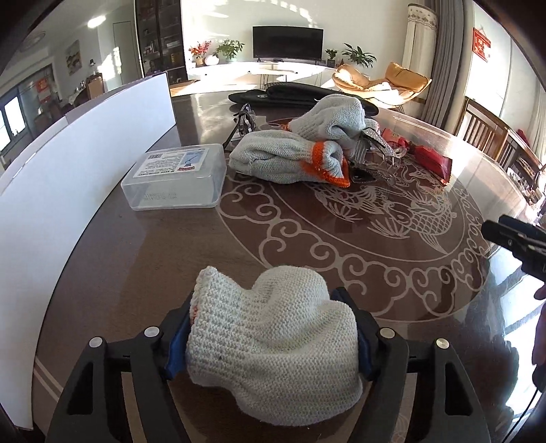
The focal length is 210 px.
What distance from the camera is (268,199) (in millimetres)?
184

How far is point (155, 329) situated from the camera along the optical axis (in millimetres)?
73

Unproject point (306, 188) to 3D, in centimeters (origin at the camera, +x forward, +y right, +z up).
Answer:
(19.4, 3.7, 4.5)

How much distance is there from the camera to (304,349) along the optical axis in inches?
2.74

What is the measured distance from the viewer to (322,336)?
72 millimetres

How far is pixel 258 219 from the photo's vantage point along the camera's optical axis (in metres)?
0.170

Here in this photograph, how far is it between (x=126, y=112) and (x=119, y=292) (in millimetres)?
218

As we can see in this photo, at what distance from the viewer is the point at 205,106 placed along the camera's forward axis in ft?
1.234

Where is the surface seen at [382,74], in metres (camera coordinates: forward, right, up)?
(1.813, 1.477, 2.090)

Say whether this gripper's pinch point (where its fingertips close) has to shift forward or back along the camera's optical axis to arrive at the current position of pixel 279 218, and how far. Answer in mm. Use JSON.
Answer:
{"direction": "forward", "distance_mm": 40}

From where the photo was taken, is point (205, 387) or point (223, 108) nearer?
point (205, 387)

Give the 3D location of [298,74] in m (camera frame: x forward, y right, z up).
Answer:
(2.046, 0.382, 2.033)

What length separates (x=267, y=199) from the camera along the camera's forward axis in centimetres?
18.4

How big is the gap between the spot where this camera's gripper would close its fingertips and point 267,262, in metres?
0.023

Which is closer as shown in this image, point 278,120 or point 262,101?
point 278,120

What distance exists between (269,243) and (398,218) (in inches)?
4.98

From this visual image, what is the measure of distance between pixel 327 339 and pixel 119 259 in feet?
0.542

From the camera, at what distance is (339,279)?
0.448ft

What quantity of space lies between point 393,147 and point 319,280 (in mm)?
262

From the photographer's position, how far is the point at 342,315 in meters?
0.078

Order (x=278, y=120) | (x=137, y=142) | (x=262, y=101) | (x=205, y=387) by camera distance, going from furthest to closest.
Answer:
1. (x=262, y=101)
2. (x=278, y=120)
3. (x=137, y=142)
4. (x=205, y=387)

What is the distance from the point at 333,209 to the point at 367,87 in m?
1.698

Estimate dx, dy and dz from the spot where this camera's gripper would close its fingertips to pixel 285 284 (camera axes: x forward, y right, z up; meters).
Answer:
(-0.041, 0.008, 0.014)

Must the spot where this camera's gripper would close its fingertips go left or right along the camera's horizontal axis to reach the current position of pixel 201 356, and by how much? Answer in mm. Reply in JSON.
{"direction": "left", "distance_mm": 26}

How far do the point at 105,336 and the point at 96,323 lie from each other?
1.6cm

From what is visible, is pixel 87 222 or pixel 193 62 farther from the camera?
pixel 193 62

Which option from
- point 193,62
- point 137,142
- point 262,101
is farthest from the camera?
point 193,62
